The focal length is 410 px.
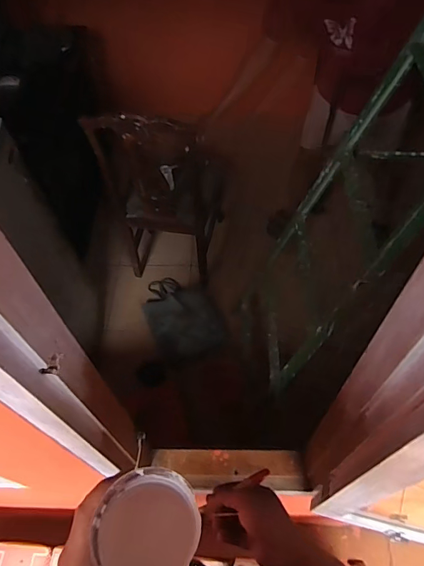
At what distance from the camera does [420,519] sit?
174.8 cm

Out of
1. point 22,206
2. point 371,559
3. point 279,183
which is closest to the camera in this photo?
point 22,206

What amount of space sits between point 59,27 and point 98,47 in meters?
0.19

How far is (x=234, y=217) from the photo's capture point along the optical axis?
224.5cm

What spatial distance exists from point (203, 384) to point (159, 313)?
0.38 metres

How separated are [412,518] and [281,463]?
1.21 m

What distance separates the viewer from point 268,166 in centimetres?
207.5

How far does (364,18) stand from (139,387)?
163.4cm

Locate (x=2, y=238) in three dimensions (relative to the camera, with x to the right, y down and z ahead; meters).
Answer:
(-0.184, -0.039, 0.358)

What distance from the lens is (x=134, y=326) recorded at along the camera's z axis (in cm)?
192.2

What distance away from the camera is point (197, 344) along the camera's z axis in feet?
5.97

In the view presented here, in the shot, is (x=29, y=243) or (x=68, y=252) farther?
(x=68, y=252)

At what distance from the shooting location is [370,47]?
1.34m

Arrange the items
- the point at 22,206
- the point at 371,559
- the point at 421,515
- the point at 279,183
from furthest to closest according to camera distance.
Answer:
the point at 279,183 > the point at 421,515 > the point at 371,559 > the point at 22,206

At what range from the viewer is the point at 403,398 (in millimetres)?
436

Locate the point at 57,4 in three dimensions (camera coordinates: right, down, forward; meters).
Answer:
(-0.710, -1.275, 1.875)

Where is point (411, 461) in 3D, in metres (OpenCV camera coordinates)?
(0.219, 0.196, 0.449)

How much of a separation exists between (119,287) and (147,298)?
6.84 inches

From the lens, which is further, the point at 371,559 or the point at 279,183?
the point at 279,183

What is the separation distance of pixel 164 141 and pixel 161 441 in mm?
1254

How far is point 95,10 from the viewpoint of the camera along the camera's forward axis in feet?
6.26

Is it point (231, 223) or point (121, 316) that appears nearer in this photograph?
point (121, 316)

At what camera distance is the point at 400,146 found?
63.74 inches
